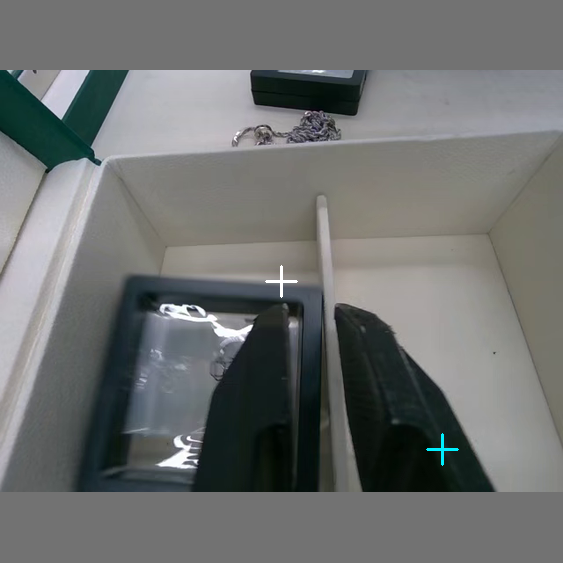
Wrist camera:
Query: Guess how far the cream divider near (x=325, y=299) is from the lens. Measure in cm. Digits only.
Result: 10.8
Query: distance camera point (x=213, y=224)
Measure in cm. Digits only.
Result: 15.4
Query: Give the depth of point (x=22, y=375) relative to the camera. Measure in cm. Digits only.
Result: 9.2
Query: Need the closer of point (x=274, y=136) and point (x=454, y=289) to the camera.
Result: point (x=454, y=289)
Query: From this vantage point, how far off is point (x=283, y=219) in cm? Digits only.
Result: 15.0
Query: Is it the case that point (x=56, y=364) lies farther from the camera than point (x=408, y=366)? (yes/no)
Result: Yes.
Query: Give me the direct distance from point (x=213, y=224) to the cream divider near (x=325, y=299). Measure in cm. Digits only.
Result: 7.0
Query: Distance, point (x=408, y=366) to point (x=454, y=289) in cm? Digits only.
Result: 9.5
